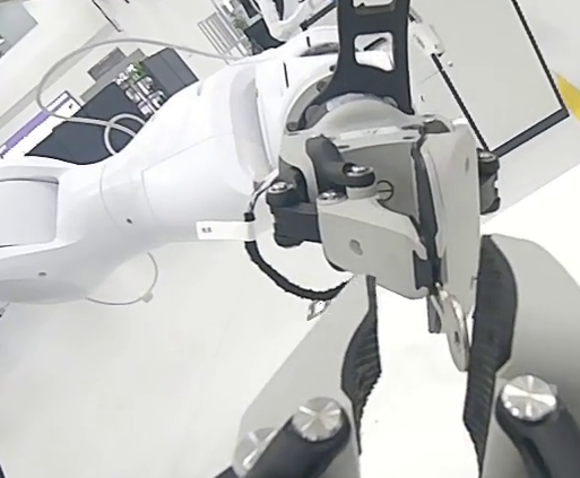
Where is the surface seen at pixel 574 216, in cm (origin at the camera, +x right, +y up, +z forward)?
(28.6, 2.5, 50.1)

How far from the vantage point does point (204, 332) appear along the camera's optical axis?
2939 mm

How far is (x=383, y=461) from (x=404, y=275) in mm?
338

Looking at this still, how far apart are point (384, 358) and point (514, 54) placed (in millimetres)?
2038

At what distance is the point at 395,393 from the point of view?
1.640 ft

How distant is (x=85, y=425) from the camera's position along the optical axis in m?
3.064

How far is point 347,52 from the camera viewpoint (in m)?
0.252

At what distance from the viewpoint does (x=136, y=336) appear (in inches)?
141.97

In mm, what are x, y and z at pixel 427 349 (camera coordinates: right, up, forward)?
(139, -108, 514)

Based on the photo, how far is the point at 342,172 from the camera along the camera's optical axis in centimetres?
20.3

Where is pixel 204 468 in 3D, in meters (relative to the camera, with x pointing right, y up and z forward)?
(-0.307, -0.842, 2.008)

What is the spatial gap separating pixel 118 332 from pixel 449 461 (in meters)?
3.761

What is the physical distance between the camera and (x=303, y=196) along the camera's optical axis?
0.706ft

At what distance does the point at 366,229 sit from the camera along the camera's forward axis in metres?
0.177

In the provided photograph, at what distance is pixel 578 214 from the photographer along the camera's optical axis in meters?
0.501
